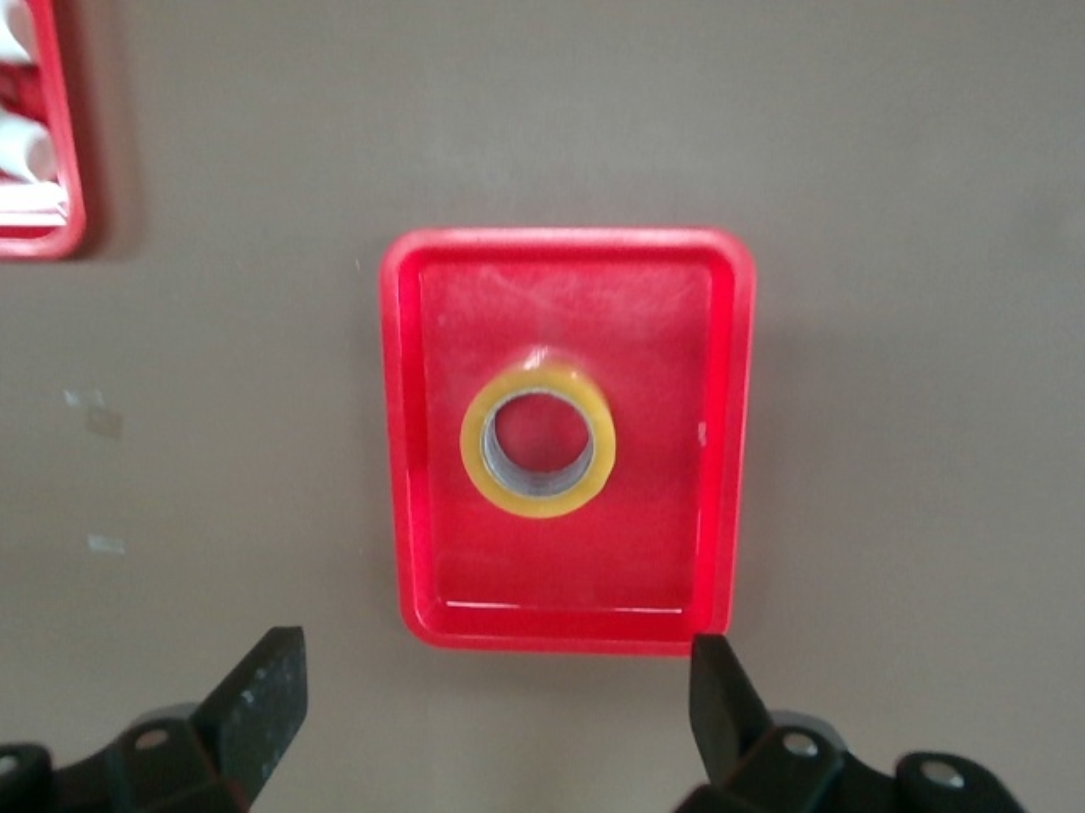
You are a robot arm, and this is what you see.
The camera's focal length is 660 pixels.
What does the red tray at pixel (641,312) measure across?
265 mm
Can you tell how far the red tray at pixel (641,312) is from the camera?
491 mm
